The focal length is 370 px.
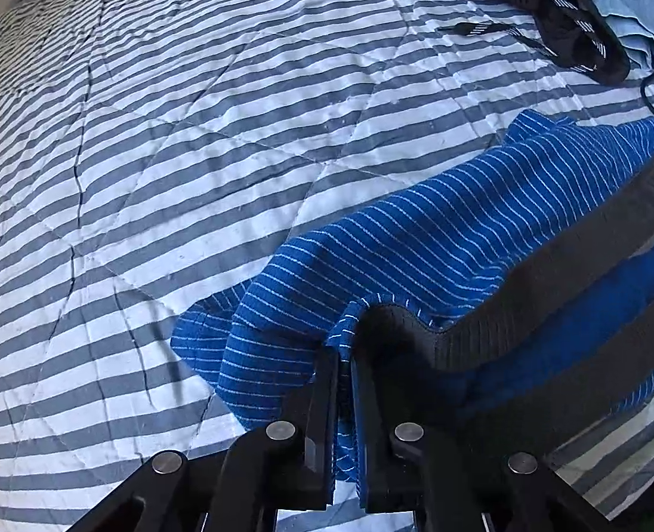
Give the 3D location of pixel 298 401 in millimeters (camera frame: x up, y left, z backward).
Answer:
(-35, 8, -91)

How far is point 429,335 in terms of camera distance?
0.132 meters

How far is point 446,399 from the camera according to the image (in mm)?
136

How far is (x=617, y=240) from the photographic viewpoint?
14.2 cm

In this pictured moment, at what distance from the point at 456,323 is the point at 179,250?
5.37 inches

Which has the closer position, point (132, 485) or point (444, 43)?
point (132, 485)

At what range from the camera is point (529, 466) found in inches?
2.40

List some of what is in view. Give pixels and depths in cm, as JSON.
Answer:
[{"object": "striped bed", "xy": [163, 123], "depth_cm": 21.2}, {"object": "grey waistband", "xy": [568, 296], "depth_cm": 14.0}]

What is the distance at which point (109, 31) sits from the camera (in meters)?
0.272

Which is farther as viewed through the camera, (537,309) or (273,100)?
(273,100)

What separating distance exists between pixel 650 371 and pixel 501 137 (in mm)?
156

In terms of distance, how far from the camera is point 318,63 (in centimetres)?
22.0

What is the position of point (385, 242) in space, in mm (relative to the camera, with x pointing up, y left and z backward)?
(9, -22, -139)

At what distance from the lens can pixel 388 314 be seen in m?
0.130

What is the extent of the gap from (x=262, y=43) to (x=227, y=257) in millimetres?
169

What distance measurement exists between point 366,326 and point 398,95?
0.151 metres

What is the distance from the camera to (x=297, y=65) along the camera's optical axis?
0.725 ft

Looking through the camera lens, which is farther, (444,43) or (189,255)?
(444,43)
